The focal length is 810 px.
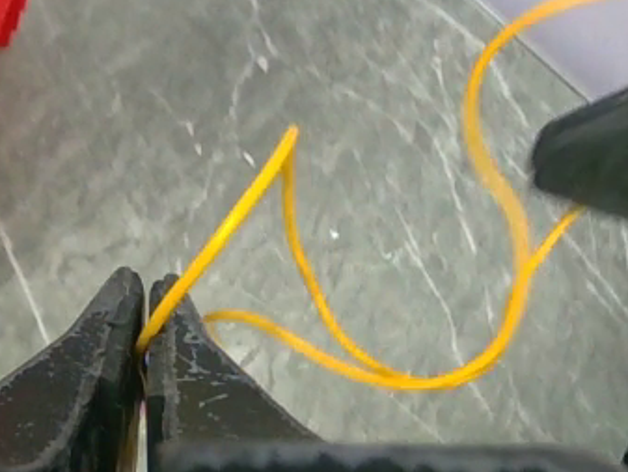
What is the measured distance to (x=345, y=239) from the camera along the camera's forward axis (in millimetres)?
488

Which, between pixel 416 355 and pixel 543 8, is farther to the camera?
pixel 543 8

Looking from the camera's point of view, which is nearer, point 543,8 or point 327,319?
point 327,319

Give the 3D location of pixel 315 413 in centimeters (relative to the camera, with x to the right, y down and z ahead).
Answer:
(-0.1, 9.2, 43.1)

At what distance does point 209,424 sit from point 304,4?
1.674 feet

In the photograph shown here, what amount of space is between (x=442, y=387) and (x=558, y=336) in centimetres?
10.2

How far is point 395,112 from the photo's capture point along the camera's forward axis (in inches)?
21.74

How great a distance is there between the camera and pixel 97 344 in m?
0.103

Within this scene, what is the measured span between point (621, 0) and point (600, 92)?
0.079m

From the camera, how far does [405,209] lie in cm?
51.8

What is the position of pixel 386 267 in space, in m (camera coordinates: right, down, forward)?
(0.041, 0.018, 0.493)

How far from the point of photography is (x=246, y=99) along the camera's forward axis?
50.0 cm

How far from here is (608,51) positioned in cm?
67.6

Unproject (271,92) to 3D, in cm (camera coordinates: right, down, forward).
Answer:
(-2.8, -9.1, 51.1)

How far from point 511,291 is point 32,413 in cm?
47.1

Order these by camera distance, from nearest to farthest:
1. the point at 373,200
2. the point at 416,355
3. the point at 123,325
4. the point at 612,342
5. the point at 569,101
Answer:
the point at 123,325, the point at 416,355, the point at 373,200, the point at 612,342, the point at 569,101

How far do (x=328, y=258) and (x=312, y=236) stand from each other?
0.053ft

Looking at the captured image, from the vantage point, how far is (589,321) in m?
0.547

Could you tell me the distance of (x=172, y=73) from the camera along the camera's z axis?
482 millimetres

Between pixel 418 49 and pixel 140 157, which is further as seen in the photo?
pixel 418 49

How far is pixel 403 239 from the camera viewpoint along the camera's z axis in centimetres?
50.7

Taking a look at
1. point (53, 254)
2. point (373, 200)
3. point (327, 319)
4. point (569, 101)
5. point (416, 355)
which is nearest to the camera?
point (53, 254)

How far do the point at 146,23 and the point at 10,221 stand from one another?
0.166 meters
